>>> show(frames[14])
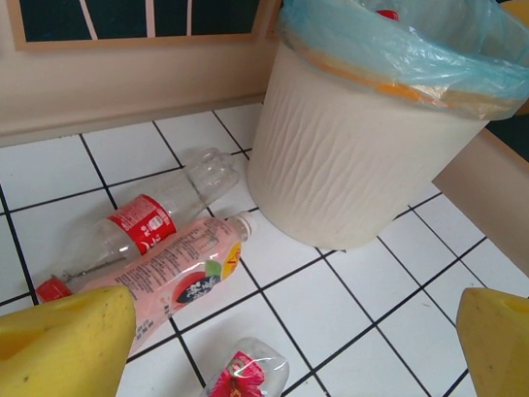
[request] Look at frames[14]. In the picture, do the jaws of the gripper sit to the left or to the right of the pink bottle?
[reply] right
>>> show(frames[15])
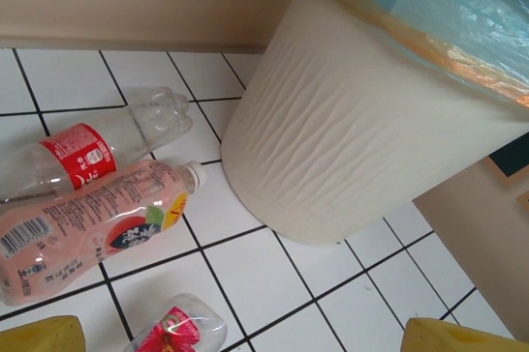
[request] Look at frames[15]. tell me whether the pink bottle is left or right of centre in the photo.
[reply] left
